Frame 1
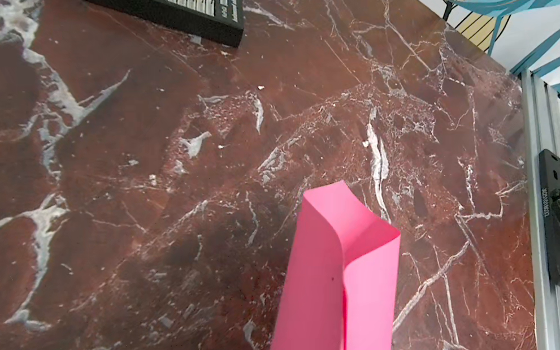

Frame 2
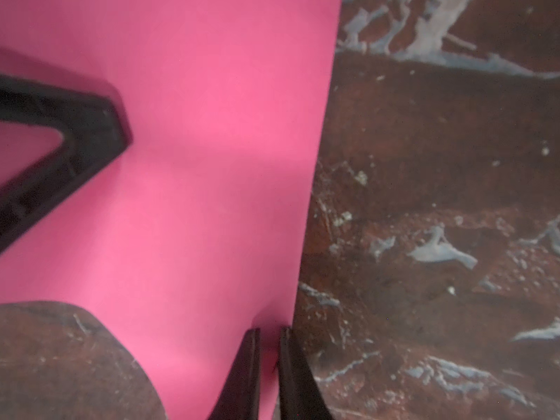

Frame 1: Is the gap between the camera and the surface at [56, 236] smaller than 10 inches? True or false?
True
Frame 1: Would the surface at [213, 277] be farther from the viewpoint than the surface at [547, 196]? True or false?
False
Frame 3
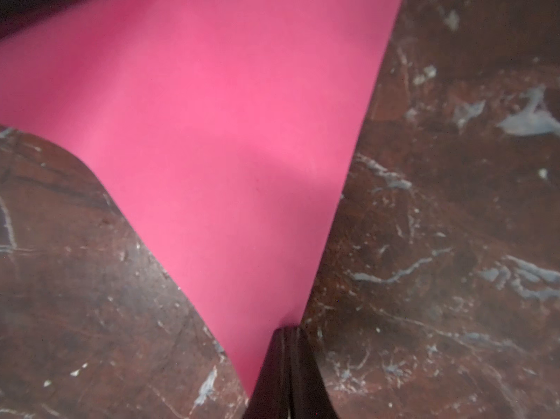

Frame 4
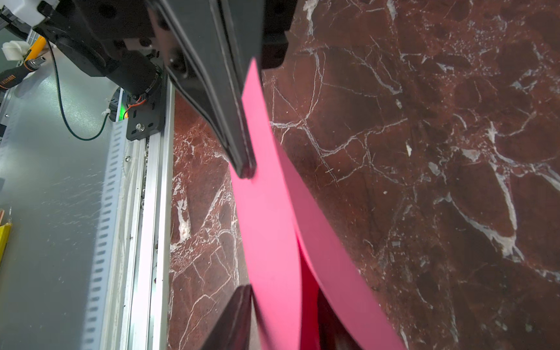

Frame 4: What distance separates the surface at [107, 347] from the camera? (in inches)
10.5 inches
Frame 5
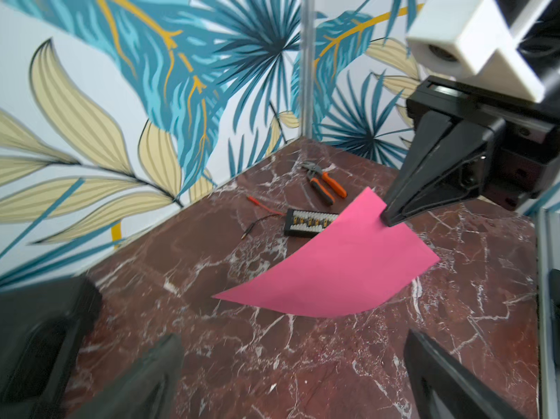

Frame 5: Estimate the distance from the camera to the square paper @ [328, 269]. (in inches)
8.2 inches
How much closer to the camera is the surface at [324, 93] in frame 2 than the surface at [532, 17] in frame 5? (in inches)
0.8 inches
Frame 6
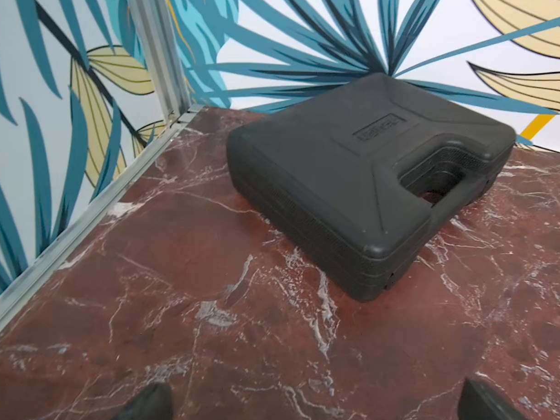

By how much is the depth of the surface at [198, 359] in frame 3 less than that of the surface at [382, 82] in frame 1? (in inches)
12.0 inches
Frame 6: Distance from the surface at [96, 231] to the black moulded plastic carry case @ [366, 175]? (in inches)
9.8 inches
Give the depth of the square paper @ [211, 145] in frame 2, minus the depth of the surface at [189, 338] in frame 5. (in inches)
-11.9 inches
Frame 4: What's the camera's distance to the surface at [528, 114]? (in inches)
7.4 inches
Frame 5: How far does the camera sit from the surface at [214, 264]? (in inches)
19.0 inches
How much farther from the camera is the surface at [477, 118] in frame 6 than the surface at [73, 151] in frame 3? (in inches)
8.4 inches
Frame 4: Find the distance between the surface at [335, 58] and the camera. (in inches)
10.9 inches
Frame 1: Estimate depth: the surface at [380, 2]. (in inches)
20.3 inches
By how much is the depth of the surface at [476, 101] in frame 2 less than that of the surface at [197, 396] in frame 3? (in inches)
1.0 inches
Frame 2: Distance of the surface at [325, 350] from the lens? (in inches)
4.0 inches
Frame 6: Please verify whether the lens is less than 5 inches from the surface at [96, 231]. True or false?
False
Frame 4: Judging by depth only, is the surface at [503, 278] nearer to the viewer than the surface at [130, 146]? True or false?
True
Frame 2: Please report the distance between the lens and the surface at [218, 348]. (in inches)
3.8 inches
